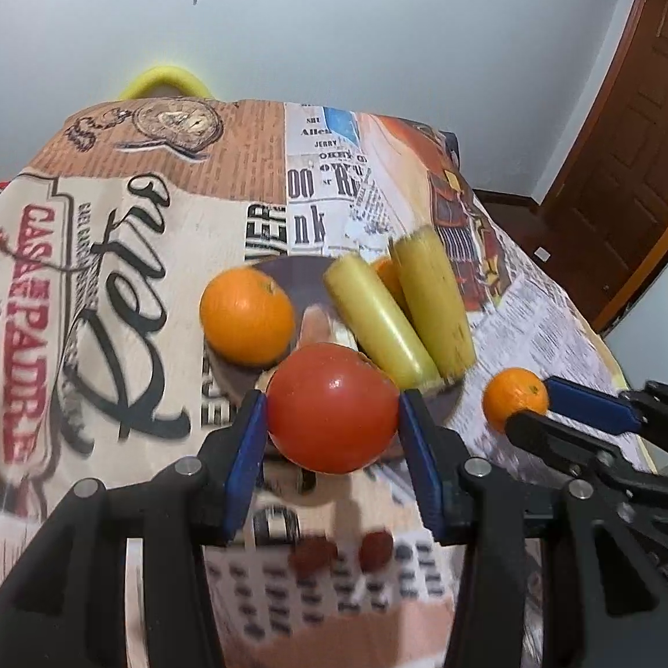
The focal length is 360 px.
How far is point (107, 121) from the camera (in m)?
0.338
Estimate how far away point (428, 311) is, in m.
0.231
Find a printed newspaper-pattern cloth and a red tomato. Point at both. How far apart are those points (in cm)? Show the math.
Printed newspaper-pattern cloth: pixel (113, 257), depth ≈ 24.4 cm
Red tomato: pixel (332, 407), depth ≈ 10.7 cm
Difference in the image plane ≈ 19.0 cm
Depth difference = 24.4 - 10.7 = 13.7 cm
Straight-line distance = sqrt(difference in the image plane^2 + depth difference^2) = sqrt(19.0^2 + 13.7^2) = 23.4 cm
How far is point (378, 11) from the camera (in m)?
0.940
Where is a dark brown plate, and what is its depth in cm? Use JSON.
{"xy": [296, 281], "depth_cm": 29.8}
